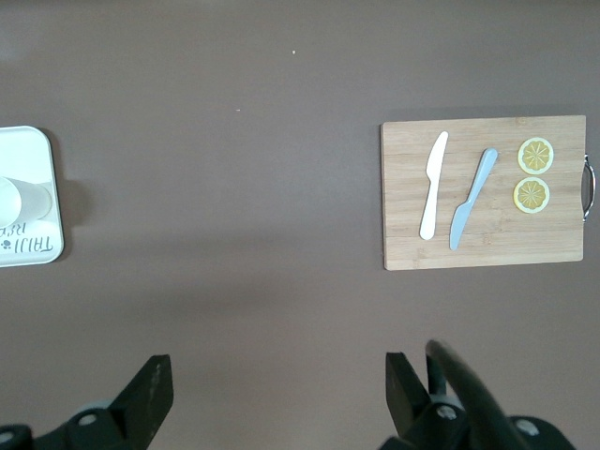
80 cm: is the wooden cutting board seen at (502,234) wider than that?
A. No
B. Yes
A. No
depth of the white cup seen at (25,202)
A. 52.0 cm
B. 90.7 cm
A. 52.0 cm
